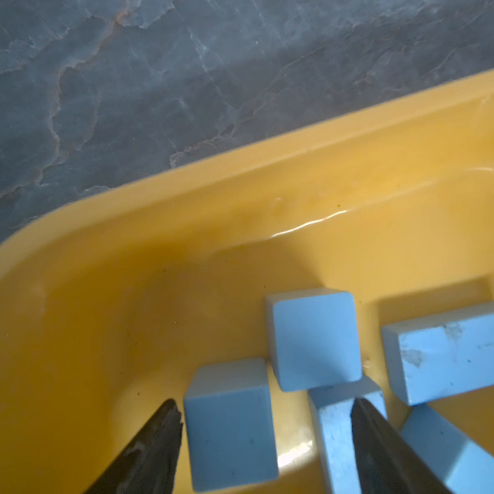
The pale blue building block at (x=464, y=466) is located 3.0 inches from the end effector's fingertips.
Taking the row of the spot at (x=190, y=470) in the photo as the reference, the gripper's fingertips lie above it.
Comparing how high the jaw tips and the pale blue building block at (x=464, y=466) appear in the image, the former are higher.
